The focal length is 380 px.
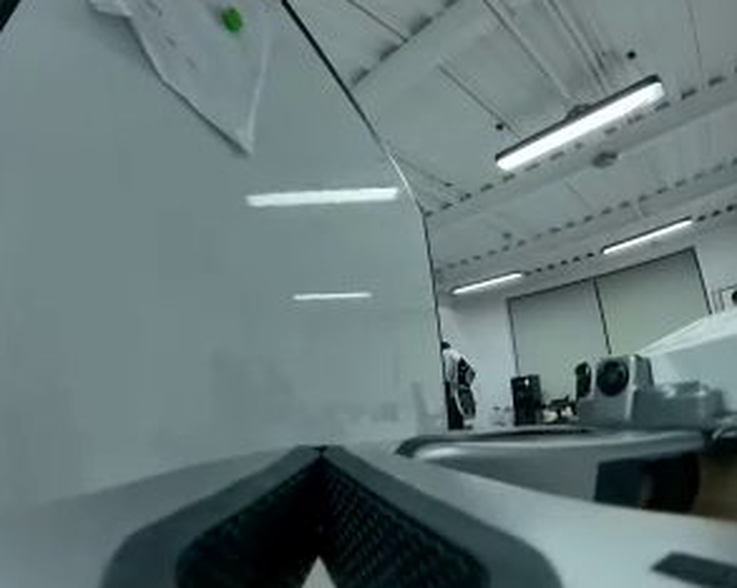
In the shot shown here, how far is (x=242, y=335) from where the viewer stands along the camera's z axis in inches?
11.97

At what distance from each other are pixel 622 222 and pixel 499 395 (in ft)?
9.176

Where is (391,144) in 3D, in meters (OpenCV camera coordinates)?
(0.177, -1.072, 2.610)

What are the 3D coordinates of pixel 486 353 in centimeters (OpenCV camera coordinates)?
(168.7, 84.5, 536.2)

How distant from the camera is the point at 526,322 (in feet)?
17.562

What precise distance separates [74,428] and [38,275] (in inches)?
3.24

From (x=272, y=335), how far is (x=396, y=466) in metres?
0.270

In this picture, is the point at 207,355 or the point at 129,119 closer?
the point at 129,119

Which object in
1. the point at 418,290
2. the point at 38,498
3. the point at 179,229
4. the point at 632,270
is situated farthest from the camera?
the point at 632,270

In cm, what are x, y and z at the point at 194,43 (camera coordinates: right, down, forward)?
(-15.2, -22.6, 27.7)

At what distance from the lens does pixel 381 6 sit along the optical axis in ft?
5.152

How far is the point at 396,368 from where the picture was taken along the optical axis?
2.294 feet

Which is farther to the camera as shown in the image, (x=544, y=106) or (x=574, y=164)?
(x=574, y=164)

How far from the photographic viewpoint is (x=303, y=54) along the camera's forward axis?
0.510m

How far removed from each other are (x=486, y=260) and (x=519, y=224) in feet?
2.475

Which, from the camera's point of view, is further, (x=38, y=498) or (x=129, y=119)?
(x=129, y=119)

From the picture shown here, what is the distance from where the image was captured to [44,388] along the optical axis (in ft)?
0.480

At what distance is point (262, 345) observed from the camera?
0.330 m

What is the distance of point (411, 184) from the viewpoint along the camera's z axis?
10.412 feet

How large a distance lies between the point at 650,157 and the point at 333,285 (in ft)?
12.019

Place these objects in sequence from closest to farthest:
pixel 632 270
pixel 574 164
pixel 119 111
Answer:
pixel 119 111
pixel 574 164
pixel 632 270

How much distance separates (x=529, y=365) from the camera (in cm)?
532.2

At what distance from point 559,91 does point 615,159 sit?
829 mm
